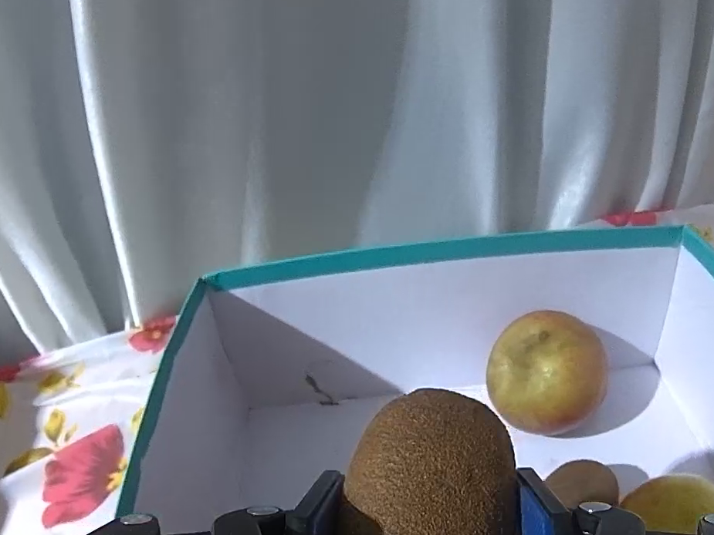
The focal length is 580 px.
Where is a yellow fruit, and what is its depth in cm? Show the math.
Pixel: (549, 361)
Opposite edges: (547, 311), (547, 434)
Span in the image = 434 − 311 = 123 px
True span ≈ 6.8 cm
Distance from the camera = focal length × true span / span in the image = 580 × 6.8 / 123 = 32.1 cm
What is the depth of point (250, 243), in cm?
42.4
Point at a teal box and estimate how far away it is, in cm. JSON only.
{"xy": [279, 361], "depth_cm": 35.0}
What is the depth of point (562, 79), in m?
0.418
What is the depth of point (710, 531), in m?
0.085
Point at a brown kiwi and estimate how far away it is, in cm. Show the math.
Pixel: (429, 514)
Opposite edges: (342, 506), (514, 525)
Span in the image = √((514 − 342)² + (525 − 506)²) = 173 px
True span ≈ 3.7 cm
Distance from the camera = focal length × true span / span in the image = 580 × 3.7 / 173 = 12.4 cm
